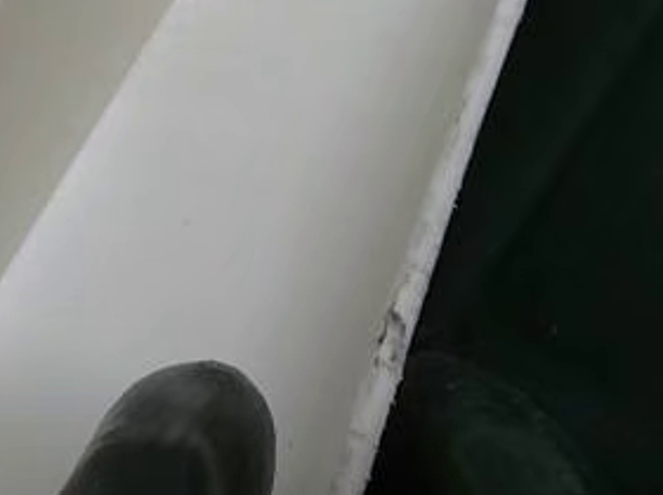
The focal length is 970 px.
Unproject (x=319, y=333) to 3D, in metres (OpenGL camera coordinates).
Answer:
(-0.002, -0.013, -0.144)

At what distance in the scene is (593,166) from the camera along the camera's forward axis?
0.157 meters

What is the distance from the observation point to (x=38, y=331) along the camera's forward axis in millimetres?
146

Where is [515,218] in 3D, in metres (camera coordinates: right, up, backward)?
(0.028, 0.004, -0.152)

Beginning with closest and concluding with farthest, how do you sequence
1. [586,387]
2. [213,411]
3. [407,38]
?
[213,411] → [586,387] → [407,38]

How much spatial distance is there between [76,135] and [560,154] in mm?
81

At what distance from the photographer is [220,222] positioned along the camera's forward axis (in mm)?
159

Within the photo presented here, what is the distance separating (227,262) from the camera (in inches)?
6.05

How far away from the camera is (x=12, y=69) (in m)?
0.147

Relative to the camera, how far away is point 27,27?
0.489 ft

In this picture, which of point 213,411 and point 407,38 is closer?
point 213,411

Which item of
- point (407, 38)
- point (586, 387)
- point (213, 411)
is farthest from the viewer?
point (407, 38)

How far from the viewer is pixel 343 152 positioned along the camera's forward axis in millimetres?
169

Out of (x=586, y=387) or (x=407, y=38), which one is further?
(x=407, y=38)

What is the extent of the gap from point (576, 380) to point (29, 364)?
0.261 ft

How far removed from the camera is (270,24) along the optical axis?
0.619ft

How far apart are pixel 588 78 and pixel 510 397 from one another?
0.102 metres

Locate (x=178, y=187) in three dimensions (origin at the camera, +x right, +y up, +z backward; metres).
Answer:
(-0.026, 0.010, -0.163)

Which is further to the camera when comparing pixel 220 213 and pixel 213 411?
pixel 220 213

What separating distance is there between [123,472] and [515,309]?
82 millimetres

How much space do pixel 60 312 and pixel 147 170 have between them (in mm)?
31

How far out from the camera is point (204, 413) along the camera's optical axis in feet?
0.254

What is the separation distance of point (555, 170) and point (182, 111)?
6.5cm
